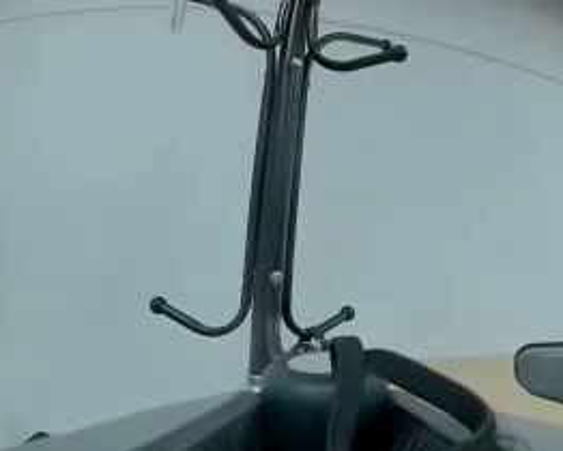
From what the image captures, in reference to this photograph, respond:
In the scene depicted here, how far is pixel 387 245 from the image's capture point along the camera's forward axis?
1.344m

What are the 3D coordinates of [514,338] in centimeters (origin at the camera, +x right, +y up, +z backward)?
(114.9, -56.6, -131.6)

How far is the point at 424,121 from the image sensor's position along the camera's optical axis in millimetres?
1412

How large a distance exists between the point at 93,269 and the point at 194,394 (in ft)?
2.132

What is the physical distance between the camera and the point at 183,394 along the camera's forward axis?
123.1cm

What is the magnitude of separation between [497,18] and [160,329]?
2.430 m

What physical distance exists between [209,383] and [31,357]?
2.631 ft

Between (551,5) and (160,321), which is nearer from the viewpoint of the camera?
(160,321)

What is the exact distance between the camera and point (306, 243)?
4.365 feet

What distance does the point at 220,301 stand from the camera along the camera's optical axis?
127.6cm

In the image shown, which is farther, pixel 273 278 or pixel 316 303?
pixel 316 303

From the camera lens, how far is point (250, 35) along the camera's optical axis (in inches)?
14.15

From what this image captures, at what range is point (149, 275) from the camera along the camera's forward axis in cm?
126.8

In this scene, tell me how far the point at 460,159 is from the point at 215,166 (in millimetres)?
1129

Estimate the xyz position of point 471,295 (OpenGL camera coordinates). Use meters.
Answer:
(0.880, -0.327, -1.334)

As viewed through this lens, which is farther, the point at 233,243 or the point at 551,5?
the point at 551,5

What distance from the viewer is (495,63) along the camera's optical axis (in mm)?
1465
